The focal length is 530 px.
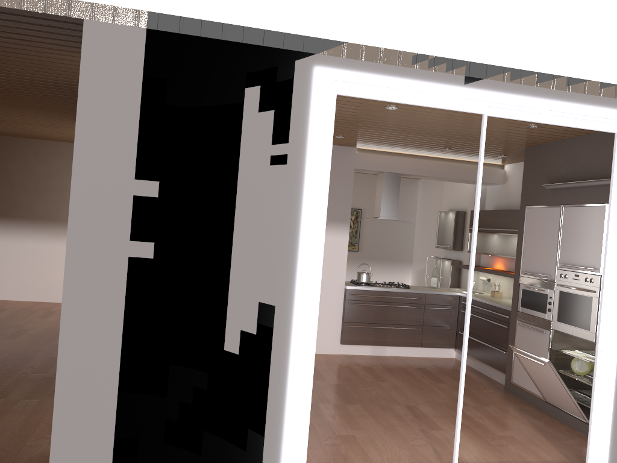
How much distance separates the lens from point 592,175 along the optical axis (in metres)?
4.87

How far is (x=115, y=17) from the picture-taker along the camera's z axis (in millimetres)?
3059

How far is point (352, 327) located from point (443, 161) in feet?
8.29

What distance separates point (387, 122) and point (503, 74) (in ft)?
5.64

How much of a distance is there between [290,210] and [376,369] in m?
3.65

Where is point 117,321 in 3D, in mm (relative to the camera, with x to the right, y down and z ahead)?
(-1112, 520, 3106)

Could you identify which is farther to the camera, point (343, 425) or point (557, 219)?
point (557, 219)

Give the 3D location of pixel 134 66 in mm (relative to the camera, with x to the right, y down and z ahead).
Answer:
(-1008, -956, 3087)

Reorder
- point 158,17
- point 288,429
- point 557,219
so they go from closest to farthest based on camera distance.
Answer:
point 158,17
point 288,429
point 557,219

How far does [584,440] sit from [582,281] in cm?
138

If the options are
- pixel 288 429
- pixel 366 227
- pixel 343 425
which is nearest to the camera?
pixel 288 429

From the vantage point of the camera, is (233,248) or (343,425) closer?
(233,248)

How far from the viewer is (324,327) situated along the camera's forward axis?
22.7 feet

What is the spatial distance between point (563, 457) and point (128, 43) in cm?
429

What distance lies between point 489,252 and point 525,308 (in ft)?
4.74

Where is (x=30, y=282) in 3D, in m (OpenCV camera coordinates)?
(-4.64, 0.85, 8.92)

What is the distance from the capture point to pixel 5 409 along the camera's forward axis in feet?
13.9

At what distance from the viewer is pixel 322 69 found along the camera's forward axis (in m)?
3.31

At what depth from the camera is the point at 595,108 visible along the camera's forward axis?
12.1 ft

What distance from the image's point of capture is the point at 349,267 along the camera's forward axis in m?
10.0

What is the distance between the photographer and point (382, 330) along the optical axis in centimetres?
700

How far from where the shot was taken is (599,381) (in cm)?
383

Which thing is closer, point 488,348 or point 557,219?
point 557,219
